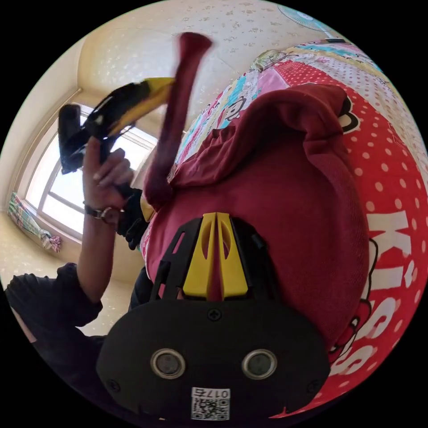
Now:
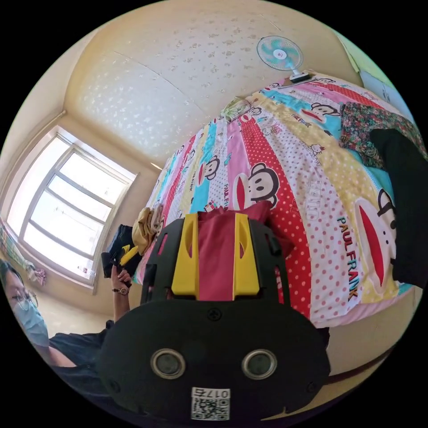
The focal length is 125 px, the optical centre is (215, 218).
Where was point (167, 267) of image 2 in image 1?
on the gripper
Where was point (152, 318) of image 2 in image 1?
on the gripper
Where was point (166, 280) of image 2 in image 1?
on the gripper
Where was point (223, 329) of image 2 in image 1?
on the gripper
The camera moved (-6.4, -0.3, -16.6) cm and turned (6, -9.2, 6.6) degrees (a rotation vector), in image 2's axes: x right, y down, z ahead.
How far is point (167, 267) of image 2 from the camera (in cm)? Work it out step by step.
Same point in image 1: it moves with the camera, so can't triangulate
Depth ~ 7.0 cm
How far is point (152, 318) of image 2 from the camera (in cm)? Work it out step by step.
Same point in image 1: it moves with the camera, so can't triangulate
Depth ~ 4.0 cm
